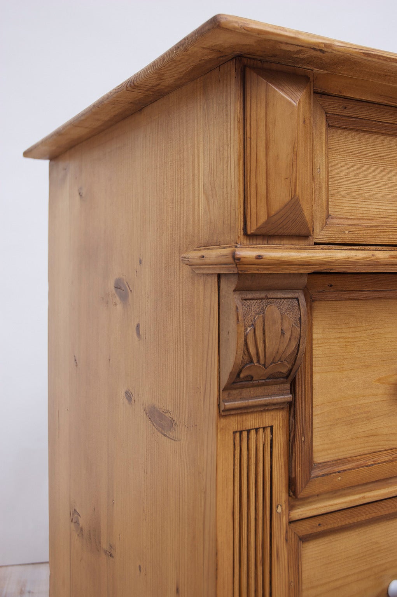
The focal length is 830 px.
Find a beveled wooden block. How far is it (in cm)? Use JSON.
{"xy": [278, 152], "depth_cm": 73.8}
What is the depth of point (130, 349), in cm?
91.8
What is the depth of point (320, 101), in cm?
78.2
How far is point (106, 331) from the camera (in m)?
0.983
